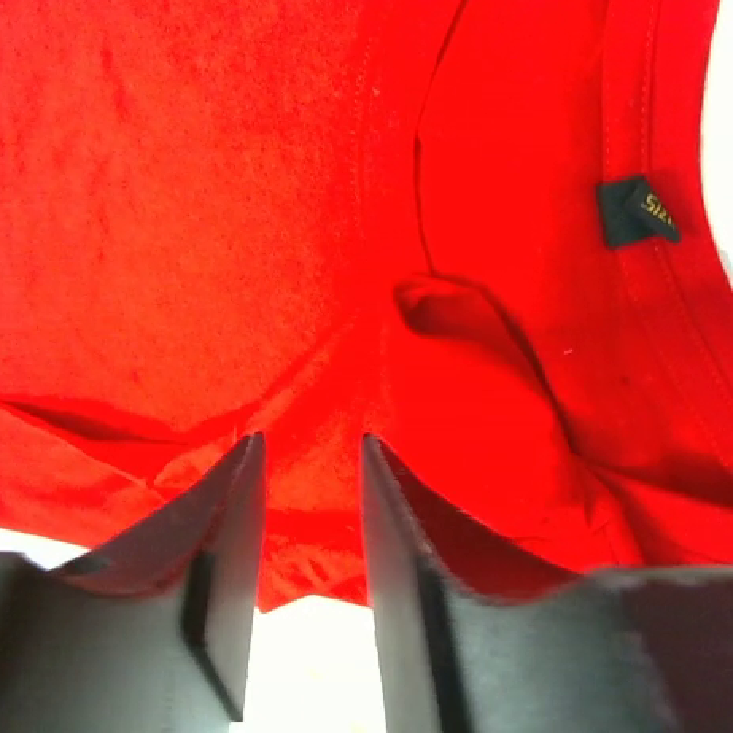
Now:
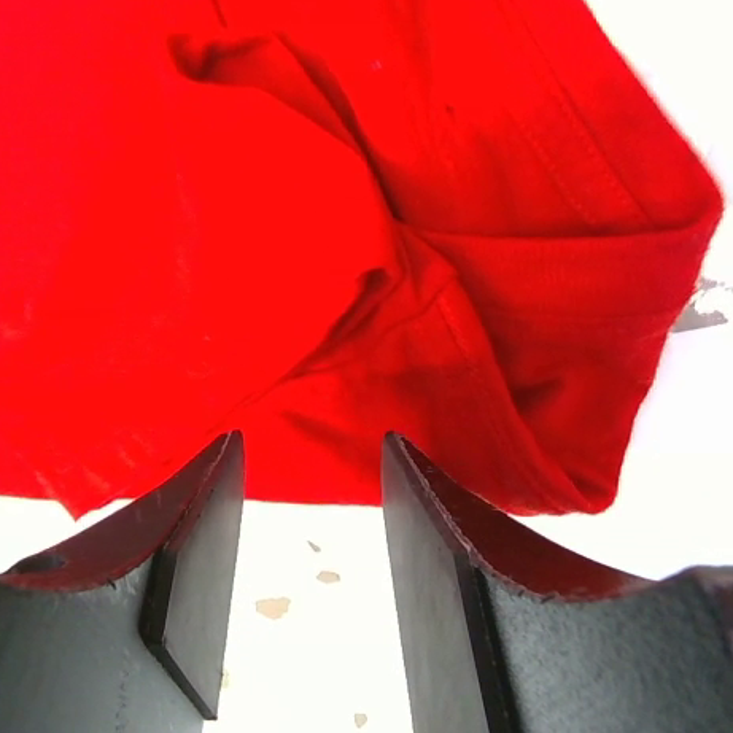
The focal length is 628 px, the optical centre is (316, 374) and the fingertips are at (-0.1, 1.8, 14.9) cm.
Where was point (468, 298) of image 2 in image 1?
[630, 530]
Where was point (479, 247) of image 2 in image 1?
[641, 489]
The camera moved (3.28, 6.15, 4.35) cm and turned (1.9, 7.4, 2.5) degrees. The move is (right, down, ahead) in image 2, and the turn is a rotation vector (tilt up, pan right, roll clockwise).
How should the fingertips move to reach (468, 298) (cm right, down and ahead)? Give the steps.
Match in image 1: (630, 530)
Lens distortion: small
Corrected for the turn = (630, 530) rotated by (-1.9, -7.4, -2.5) degrees = (543, 532)
Shift in y = 532 − 298 = 234 px
Pixels from centre = 532 − 374 = 158 px
Depth = (focal length × move down − pixels from centre × move ahead) / shift = (628 × 6.15 − 158 × 4.35) / 234 = (3862.2 − 687.3) / 234 = 3174.9 / 234 = 13.6 cm
Right of the camera = (x − centre x) × depth / focal length = (468 − 316) × 13.6 / 628 = 3.3 cm
Down from the camera = (y − centre y) × depth / focal length = (298 − 374) × 13.6 / 628 = -1.6 cm
Offset = (right, down, depth) − fingertips = (3.3, -1.6, 13.6) − (-0.1, 1.8, 14.9) = (3.4, -3.4, -1.3) cm
Would closing now pinch that exact spot? no
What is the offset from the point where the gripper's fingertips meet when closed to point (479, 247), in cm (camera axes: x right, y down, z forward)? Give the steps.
Match in image 1: (641, 489)
Lens distortion: small
Corrected for the turn = (641, 489) rotated by (-1.9, -7.4, -2.5) degrees = (551, 492)
Shift in y = 492 − 247 = 245 px
Pixels from centre = 492 − 374 = 118 px
Depth = (focal length × move down − pixels from centre × move ahead) / shift = (628 × 6.15 − 118 × 4.35) / 245 = (3862.2 − 513.3) / 245 = 3348.9 / 245 = 13.7 cm
Right of the camera = (x − centre x) × depth / focal length = (479 − 316) × 13.7 / 628 = 3.6 cm
Down from the camera = (y − centre y) × depth / focal length = (247 − 374) × 13.7 / 628 = -2.8 cm
Offset = (right, down, depth) − fingertips = (3.6, -2.8, 13.7) − (-0.1, 1.8, 14.9) = (3.7, -4.6, -1.2) cm
Would closing now pinch that exact spot? no
